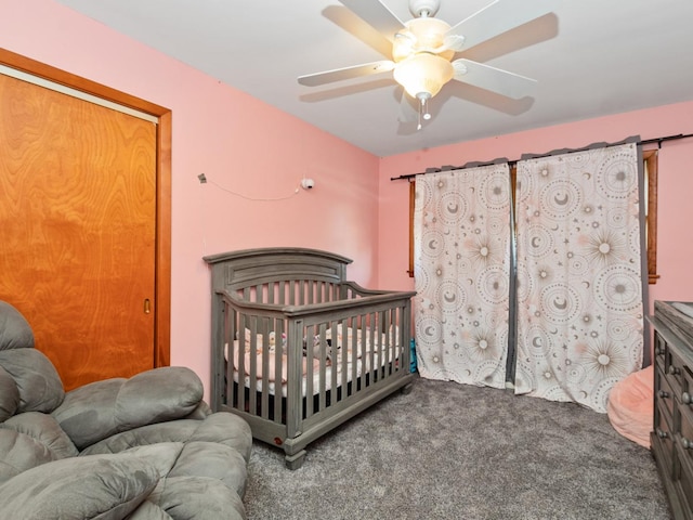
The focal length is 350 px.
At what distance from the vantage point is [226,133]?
2357 mm

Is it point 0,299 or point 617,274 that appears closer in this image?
point 0,299

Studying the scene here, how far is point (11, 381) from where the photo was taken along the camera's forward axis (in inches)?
42.8

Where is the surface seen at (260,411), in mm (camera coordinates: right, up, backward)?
(-507, -890, -2080)

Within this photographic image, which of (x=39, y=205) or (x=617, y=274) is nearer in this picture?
(x=39, y=205)

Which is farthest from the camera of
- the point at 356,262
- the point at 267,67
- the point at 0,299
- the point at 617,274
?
the point at 356,262

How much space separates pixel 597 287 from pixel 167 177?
309 centimetres

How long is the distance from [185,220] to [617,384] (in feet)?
10.3

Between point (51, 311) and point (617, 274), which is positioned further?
point (617, 274)

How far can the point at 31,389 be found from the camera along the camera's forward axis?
3.82ft

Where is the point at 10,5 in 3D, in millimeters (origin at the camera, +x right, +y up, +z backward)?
(-1413, 1067, -1484)

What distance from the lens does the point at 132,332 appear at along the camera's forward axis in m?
1.91

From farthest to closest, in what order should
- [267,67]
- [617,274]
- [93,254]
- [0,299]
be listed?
[617,274], [267,67], [93,254], [0,299]

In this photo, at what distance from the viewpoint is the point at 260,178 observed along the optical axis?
2604 mm

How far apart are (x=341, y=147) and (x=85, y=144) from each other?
2.12 meters

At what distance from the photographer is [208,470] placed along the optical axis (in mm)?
1071

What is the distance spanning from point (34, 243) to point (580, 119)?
371 centimetres

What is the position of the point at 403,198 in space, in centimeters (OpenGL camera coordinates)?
(61, 66, -381)

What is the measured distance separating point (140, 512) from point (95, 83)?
1.88 metres

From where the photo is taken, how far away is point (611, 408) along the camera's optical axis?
238 centimetres

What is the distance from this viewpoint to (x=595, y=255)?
2707 mm

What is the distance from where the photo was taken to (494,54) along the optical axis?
1951 millimetres

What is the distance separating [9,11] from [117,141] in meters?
0.60
